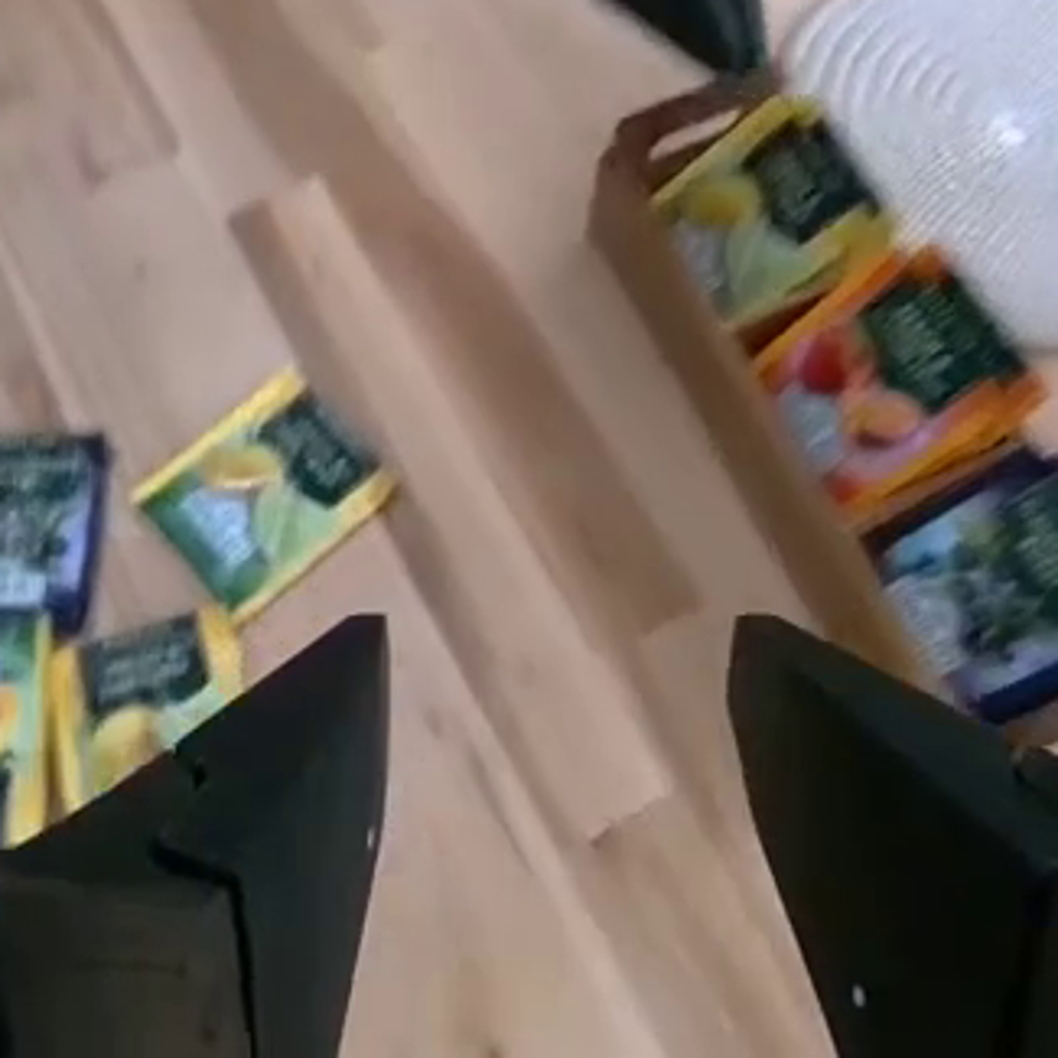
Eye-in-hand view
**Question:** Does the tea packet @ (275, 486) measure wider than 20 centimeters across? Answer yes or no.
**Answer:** No

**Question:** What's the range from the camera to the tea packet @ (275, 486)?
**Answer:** The camera is 38.5 centimeters from the tea packet @ (275, 486).

